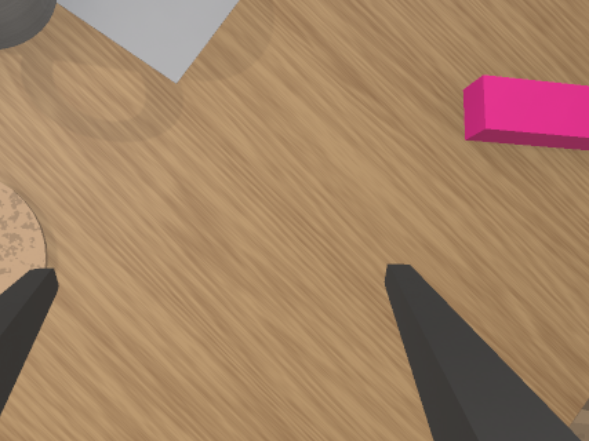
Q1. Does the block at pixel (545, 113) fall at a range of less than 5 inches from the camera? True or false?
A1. False

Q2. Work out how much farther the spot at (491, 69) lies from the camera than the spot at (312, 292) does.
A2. 1.9 inches

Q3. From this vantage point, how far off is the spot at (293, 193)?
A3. 10.3 inches

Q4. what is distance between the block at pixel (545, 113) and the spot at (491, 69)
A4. 1.7 inches

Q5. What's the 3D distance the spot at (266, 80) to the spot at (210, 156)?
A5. 2.2 inches

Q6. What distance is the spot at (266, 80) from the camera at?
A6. 10.6 inches

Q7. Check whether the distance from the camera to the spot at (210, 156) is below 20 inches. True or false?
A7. True

